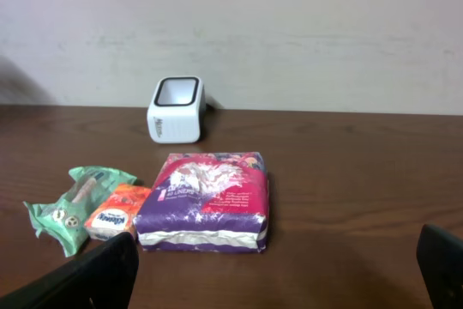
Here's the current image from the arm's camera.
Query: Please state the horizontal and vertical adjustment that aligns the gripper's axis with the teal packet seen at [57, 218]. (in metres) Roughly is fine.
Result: 0.22 to the left, then 0.11 down
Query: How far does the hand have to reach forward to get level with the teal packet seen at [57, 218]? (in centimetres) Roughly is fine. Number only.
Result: 16
